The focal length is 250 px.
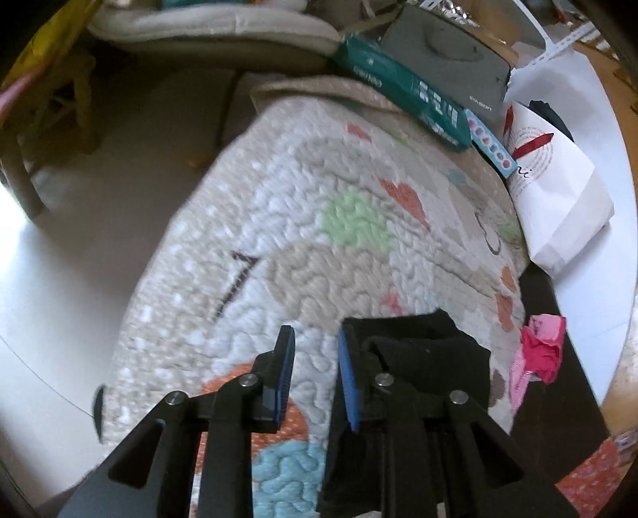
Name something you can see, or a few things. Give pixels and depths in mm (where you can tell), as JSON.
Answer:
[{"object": "mat", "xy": [319, 247], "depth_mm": 220}, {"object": "green box", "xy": [403, 88], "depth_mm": 340}, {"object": "pants", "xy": [423, 359], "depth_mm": 159}, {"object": "white paper bag", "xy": [558, 187]}, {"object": "grey case", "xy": [447, 56]}]

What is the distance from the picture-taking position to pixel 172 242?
0.203 m

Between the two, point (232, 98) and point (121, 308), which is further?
point (232, 98)

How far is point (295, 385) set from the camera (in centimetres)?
16.6

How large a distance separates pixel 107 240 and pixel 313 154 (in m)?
0.475

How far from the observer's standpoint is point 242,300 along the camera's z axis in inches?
7.01

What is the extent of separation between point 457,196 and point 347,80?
311 mm

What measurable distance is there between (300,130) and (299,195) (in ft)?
0.375

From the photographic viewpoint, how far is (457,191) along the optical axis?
17.46 inches

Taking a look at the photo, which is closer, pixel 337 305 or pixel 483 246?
pixel 337 305

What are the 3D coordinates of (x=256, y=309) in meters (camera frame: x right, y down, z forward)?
(-0.046, 0.031, 0.178)

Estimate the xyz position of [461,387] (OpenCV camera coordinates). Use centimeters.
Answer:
(12.6, 10.4, 17.0)

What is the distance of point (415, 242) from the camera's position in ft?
0.984

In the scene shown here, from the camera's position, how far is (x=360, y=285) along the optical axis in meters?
0.225

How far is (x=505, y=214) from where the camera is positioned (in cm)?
50.6

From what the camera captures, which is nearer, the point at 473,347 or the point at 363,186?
the point at 473,347

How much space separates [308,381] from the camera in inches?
6.75

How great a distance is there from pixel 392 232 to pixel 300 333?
0.168 meters
